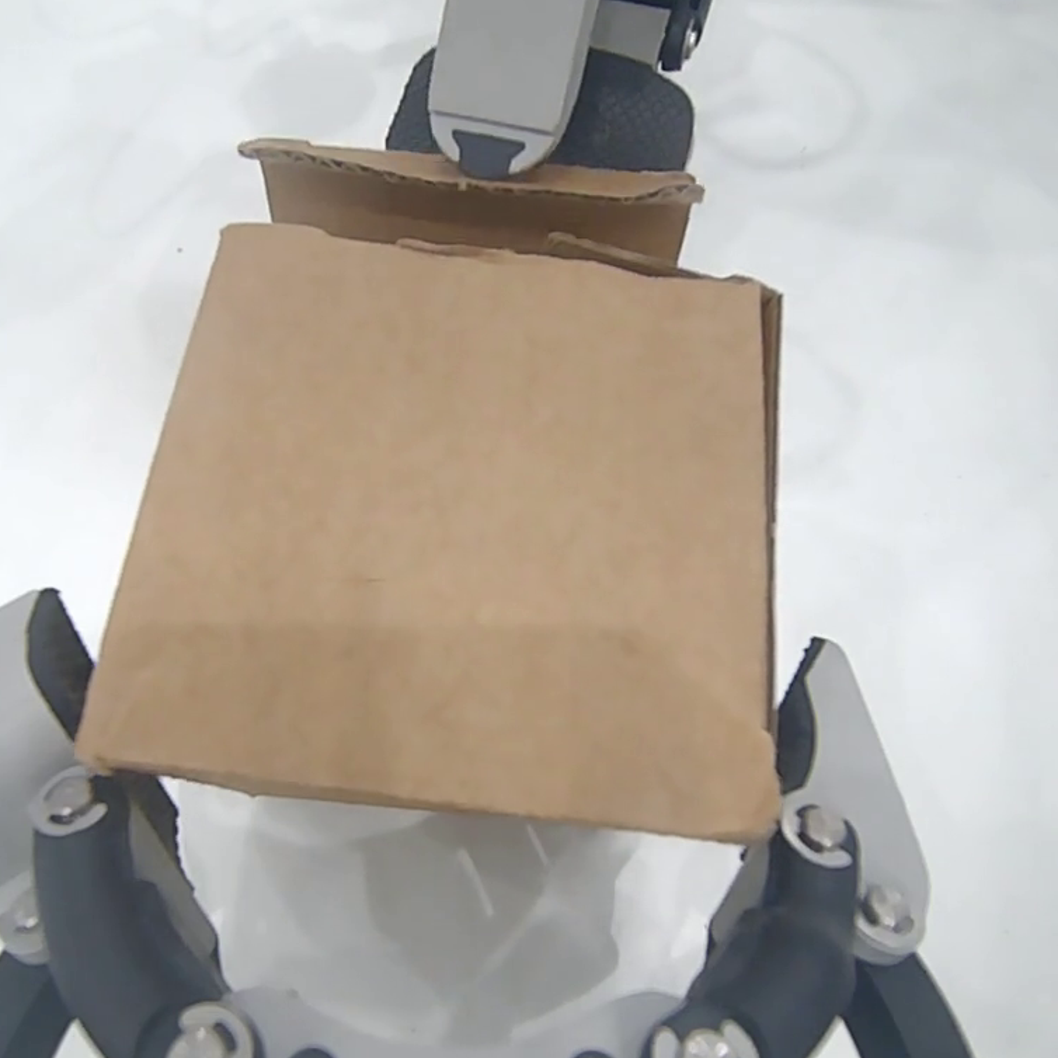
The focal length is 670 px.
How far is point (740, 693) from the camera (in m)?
0.081
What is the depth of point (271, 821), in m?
0.152
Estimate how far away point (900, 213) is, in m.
0.210
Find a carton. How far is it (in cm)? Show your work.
Position in the image: (460, 531)
Opposite edges: (157, 452), (773, 514)
Span in pixels = √((773 − 157)² + (514 − 452)²) = 619 px
Real span ≈ 8.1 cm
Depth = focal length × real span / span in pixels = 670 × 8.1 / 619 = 8.8 cm
